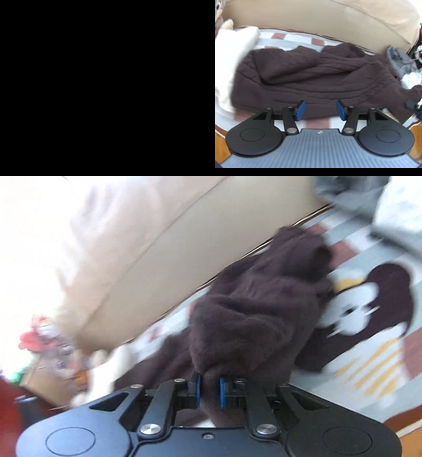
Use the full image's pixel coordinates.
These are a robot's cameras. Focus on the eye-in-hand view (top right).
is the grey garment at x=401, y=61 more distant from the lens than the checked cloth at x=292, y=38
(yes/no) yes
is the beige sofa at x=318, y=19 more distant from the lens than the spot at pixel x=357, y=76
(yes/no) yes
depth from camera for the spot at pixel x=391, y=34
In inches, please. 17.9 inches
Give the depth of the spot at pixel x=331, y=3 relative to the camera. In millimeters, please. 354 millimeters
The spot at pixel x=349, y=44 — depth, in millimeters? 405 millimeters
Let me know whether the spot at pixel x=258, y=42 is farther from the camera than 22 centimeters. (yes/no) yes
